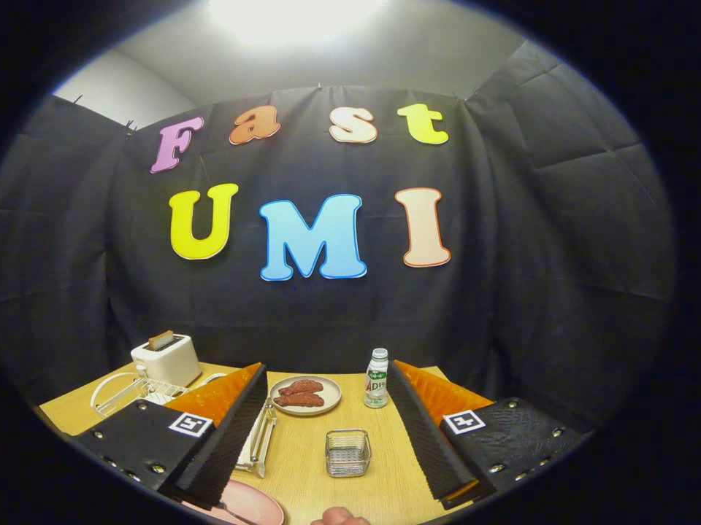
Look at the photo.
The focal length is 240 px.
Which is further into the scene, point <293, 386> or point <282, 206>? Tell me briefly.
That's point <282, 206>.
Determine the distance from point <282, 206> to point <406, 252>. Tell me briefly.
About 0.452 m, straight-line.
How far is point <369, 139> from point <242, 362>? Tell me briefly.
~1.072 m
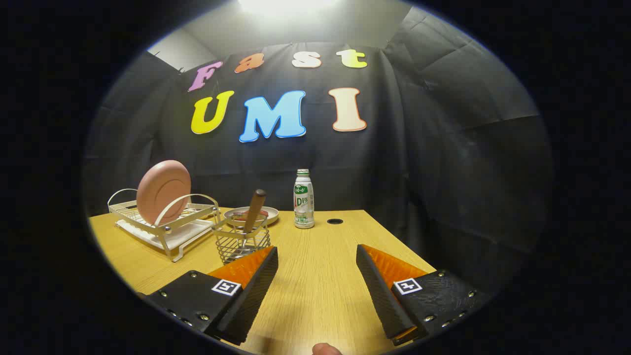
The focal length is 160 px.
Which is further into the scene, point <238, 172> or point <278, 240>? Tell me briefly.
That's point <238, 172>.
Determine the distance from point <238, 172> to point <235, 150>. Tell me briefly.
About 0.132 m, straight-line.
How far is point <240, 293> from point <273, 186>? Tell me briefly.
~0.697 m
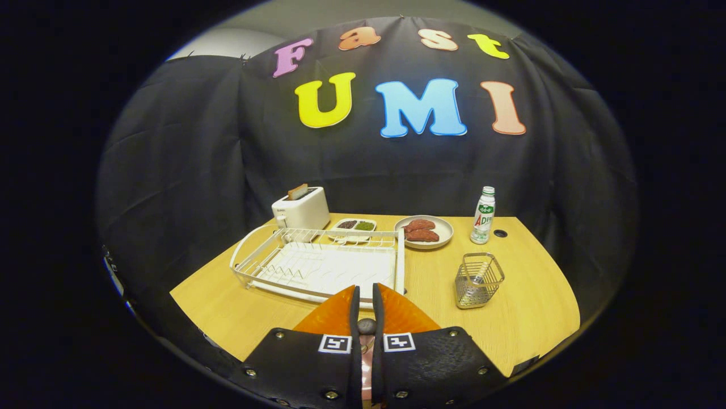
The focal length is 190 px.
Which is further into the scene, point <496, 236> or point <365, 221>? Tell me briefly.
That's point <365, 221>.
Determine the distance from point <502, 183> to point <496, 236>. Tell me briefly.
About 0.282 m, straight-line.
How far is point <451, 82> from point <224, 213>? Tell me briefly.
~1.350 m
